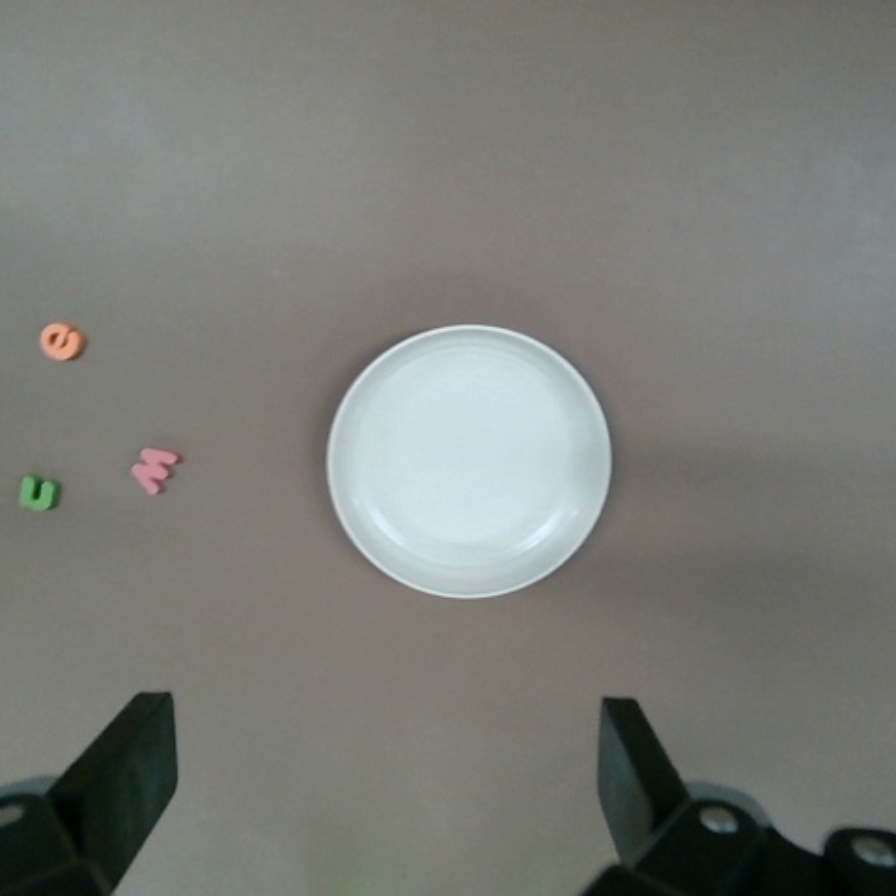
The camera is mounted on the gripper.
How far away is the beige plate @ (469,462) from the hand's fingertips, in centimetres? Answer: 37.0 centimetres
